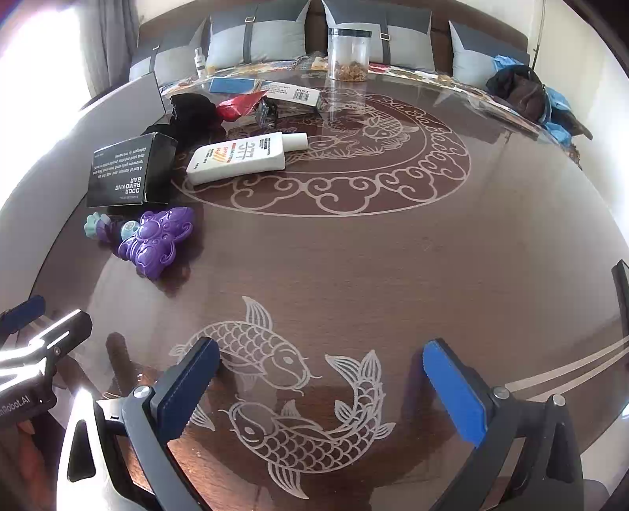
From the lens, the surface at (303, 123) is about 10.0 inches away.
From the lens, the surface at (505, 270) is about 5.3 inches away.
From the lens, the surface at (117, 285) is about 5.3 inches away.
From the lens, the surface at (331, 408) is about 3.7 inches away.
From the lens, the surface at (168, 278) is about 5.4 inches away.
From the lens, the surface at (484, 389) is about 2.4 inches away.
